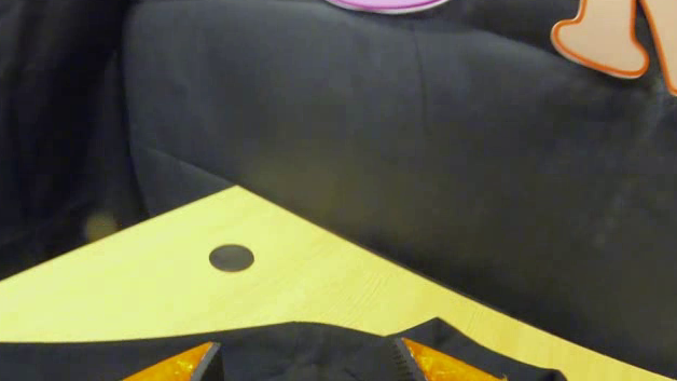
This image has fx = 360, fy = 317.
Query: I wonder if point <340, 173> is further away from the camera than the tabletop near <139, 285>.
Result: Yes
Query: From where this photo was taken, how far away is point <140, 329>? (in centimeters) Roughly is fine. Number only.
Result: 26
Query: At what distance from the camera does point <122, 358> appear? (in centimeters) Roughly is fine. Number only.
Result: 22
